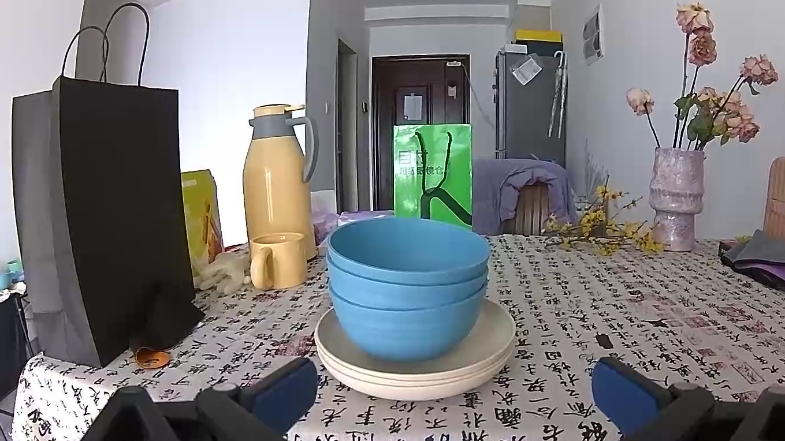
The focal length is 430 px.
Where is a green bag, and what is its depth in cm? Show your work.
Location: (430, 153)
Edge pixels: (394, 176), (471, 176)
Apparent size = 471 - 394 = 77 px
Real size ≈ 16.5 cm
Depth = focal length * real size / apparent size = 430 * 16.5 / 77 = 92.1 cm
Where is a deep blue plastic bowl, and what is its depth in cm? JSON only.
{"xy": [389, 249], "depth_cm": 44.5}
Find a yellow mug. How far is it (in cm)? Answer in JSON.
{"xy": [279, 260], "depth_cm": 64.2}
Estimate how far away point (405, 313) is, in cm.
33.0
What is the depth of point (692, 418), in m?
0.073
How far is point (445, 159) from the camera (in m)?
0.907
